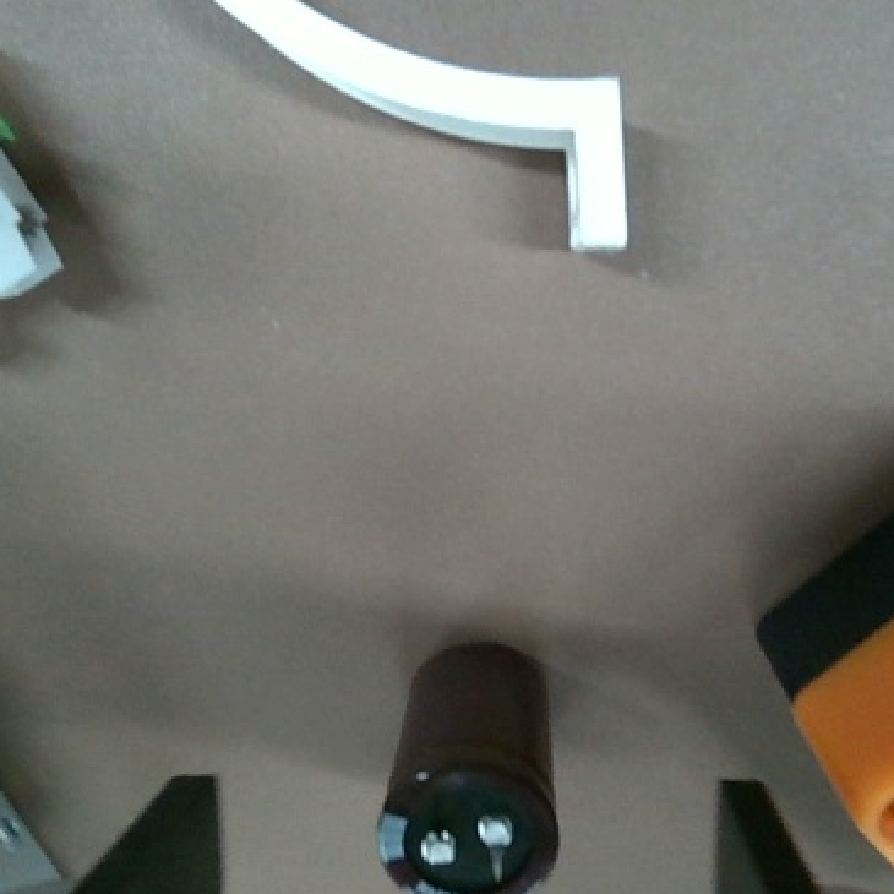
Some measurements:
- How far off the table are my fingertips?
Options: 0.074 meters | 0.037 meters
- 0.037 meters
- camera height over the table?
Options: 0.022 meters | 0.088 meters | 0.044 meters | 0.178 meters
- 0.178 meters
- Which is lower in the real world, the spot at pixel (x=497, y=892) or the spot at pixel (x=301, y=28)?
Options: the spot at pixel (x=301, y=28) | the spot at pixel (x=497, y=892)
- the spot at pixel (x=301, y=28)
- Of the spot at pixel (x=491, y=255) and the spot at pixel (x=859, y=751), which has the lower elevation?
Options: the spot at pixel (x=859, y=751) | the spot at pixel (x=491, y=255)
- the spot at pixel (x=491, y=255)
